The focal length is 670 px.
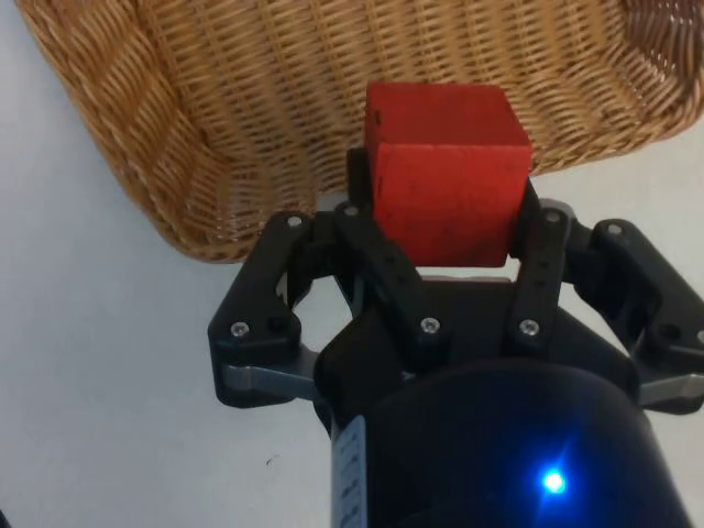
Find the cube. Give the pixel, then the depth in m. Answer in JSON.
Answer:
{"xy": [446, 169], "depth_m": 0.189}

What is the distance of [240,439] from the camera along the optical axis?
1.764 feet

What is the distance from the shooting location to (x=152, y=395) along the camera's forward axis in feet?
1.65

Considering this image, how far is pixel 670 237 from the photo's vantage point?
1.465 feet

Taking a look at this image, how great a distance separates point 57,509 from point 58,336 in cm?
19.6

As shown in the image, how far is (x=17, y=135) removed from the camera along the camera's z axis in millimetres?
377

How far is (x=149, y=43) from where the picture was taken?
1.100 feet

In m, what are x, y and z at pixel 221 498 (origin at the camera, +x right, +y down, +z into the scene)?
(-0.114, 0.192, 0.579)

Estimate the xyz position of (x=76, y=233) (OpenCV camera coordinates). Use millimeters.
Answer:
(-172, -26, 417)

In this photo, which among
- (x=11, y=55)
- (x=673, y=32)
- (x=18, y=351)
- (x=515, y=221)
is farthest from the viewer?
(x=18, y=351)

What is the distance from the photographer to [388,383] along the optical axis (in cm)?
13.4

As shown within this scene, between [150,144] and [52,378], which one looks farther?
[52,378]

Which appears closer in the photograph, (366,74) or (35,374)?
(366,74)

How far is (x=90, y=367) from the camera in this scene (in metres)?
0.48

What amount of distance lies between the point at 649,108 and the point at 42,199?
0.34 m

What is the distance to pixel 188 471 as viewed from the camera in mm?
555

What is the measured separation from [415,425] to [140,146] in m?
0.26

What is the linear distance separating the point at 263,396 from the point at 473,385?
0.06m
